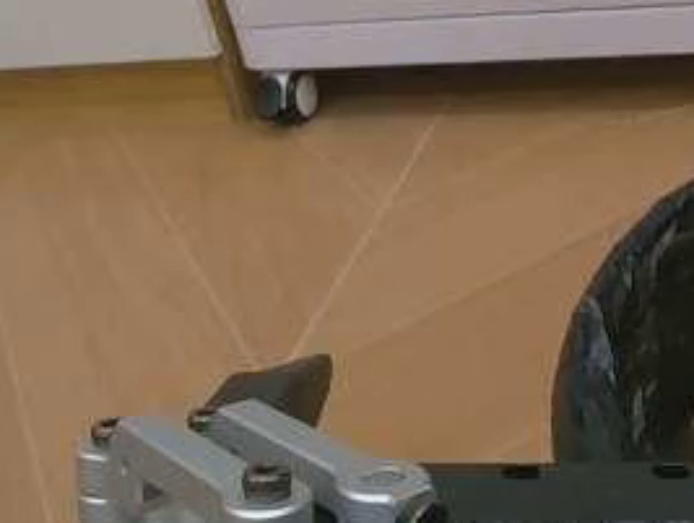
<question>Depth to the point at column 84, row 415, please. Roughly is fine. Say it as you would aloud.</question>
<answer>Seventy centimetres</answer>
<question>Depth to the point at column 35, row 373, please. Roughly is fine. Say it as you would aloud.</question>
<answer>Seventy-five centimetres</answer>
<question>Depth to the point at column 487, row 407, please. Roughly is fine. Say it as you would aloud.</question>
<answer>Sixty-one centimetres</answer>
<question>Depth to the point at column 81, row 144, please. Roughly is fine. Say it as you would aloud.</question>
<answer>One hundred five centimetres</answer>
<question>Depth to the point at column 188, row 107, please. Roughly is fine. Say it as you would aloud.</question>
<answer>One hundred four centimetres</answer>
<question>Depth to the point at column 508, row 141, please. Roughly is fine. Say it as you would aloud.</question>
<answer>Eighty-four centimetres</answer>
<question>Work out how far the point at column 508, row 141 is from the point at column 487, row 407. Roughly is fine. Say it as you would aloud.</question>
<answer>Thirty centimetres</answer>
